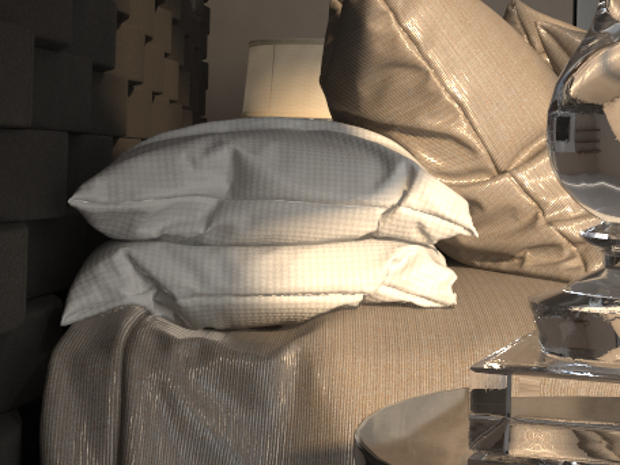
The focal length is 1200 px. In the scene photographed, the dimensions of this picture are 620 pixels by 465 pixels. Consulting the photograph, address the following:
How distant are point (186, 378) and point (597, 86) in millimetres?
699

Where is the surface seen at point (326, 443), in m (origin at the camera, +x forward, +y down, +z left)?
(1.25, 0.21, -0.02)

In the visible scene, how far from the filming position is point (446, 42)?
1575mm

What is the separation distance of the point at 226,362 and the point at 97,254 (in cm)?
24

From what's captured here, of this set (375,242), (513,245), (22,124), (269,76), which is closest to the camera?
(22,124)

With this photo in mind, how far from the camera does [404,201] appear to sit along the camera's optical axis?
1408mm

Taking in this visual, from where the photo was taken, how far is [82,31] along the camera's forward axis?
1718 mm

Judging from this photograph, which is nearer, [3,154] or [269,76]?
[3,154]

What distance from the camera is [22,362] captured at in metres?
1.37

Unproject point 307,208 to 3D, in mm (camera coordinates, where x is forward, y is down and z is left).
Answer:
(1408, -28, 1)

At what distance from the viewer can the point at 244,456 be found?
1.26m

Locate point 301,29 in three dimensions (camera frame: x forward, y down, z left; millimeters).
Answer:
(4568, -772, 34)

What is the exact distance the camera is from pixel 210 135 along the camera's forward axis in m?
1.46

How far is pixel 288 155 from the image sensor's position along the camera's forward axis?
1.44m

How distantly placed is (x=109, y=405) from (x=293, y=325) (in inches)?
11.0

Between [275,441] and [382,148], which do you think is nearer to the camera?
[275,441]

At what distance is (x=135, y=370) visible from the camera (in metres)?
1.26

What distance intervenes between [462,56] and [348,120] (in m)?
0.26

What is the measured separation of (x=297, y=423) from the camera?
1.27 metres

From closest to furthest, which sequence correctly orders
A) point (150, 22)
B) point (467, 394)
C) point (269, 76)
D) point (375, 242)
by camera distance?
1. point (467, 394)
2. point (375, 242)
3. point (150, 22)
4. point (269, 76)

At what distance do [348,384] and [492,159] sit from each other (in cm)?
47

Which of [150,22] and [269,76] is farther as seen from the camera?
[269,76]

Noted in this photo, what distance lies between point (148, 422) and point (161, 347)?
8 cm
